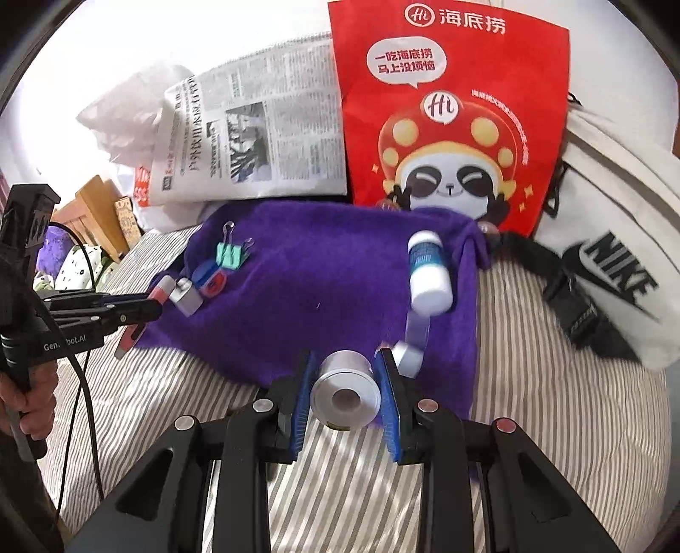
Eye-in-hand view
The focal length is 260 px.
The camera's distance to the surface at (x=250, y=300) comes out to 260 mm.
The depth at the small white cap at (x=408, y=357) is 178 mm.
Seen from the camera, of the white tape roll at (x=344, y=389) and the surface at (x=479, y=188) the further one is the surface at (x=479, y=188).
From where the picture was taken, the white bottle at (x=427, y=272) is about 213 mm away.
The range offset of the surface at (x=304, y=141) beyond the surface at (x=475, y=442) is 200 mm.
The estimated depth of the surface at (x=357, y=86) from the camera is 201 mm.
The surface at (x=495, y=263) lies at roughly 261 mm from the camera.
